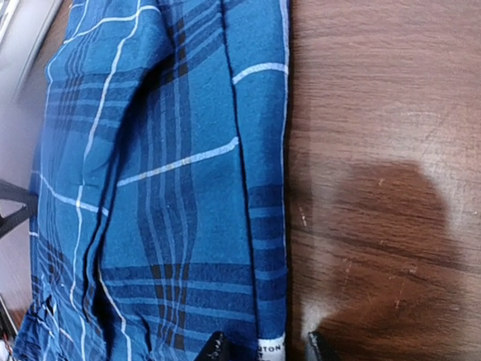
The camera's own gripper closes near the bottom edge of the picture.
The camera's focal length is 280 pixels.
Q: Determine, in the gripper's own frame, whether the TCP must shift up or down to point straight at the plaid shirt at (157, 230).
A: Up.
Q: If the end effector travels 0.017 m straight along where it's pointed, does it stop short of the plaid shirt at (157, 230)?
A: Yes.
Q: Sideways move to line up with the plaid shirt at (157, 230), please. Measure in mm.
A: Left 48 mm.
